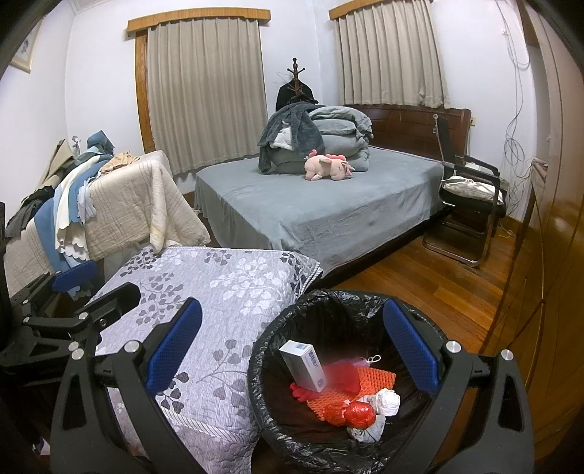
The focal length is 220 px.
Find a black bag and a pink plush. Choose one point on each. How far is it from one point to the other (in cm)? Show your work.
Black bag: at (341, 323), depth: about 40.7 cm
Pink plush: at (319, 167), depth: about 132.9 cm
Difference in the image plane: about 61.2 cm
Depth difference = 132.9 - 40.7 = 92.2 cm
Total distance = sqrt(difference in the image plane^2 + depth difference^2) = sqrt(61.2^2 + 92.2^2) = 110.7 cm
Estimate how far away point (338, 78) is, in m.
2.47
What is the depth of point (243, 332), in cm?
38.3
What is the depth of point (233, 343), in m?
0.36
